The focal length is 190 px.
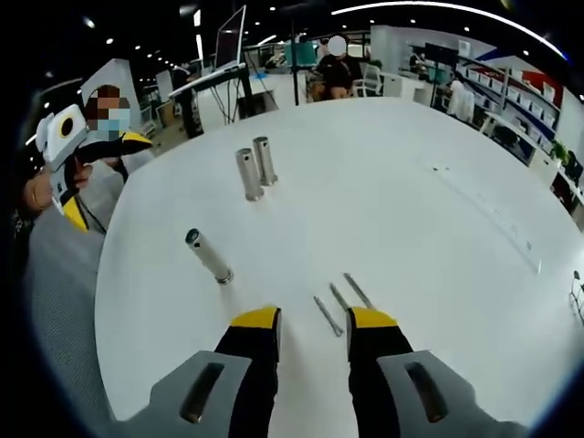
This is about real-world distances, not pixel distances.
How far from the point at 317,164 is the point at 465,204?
0.778 ft

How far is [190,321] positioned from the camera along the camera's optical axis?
135 mm

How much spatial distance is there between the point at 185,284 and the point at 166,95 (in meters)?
5.07

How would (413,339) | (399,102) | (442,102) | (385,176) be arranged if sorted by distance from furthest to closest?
(442,102)
(399,102)
(385,176)
(413,339)

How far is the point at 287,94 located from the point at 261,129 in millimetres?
1722

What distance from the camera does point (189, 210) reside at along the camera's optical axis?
23.5cm

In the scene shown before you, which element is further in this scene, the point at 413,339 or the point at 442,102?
the point at 442,102

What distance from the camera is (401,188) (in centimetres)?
23.5

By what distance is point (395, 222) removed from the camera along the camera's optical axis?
0.647 ft

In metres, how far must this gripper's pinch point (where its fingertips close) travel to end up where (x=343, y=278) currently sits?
0.05

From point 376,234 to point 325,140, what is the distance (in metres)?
0.23

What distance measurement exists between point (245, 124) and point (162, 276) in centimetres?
43.6

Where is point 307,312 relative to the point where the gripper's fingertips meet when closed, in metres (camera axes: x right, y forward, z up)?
(-0.001, 0.016, -0.009)

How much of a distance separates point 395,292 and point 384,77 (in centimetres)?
369.9

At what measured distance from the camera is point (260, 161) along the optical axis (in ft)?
0.76

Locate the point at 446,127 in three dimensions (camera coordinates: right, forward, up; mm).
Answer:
(469, 448, 315)

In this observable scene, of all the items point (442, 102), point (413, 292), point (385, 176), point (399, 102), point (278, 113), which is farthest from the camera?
point (442, 102)

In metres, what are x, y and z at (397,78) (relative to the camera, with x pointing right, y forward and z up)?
(1.531, 2.233, 2.363)

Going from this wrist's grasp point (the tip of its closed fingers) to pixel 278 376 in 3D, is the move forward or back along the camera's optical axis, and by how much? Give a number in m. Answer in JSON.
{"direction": "back", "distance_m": 0.019}

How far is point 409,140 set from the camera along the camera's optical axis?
1.129 feet

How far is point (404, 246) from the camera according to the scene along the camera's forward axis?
6.87 inches

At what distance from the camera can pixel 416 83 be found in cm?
227.3

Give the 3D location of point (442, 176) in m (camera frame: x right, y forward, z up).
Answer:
(0.229, 0.254, 0.077)

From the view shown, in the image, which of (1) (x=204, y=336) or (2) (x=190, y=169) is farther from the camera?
(2) (x=190, y=169)

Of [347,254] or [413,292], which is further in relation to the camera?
[347,254]

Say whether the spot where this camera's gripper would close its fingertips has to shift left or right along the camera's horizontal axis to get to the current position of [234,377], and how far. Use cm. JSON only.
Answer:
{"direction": "left", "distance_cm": 2.8}

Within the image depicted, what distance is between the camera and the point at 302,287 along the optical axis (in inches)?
6.16
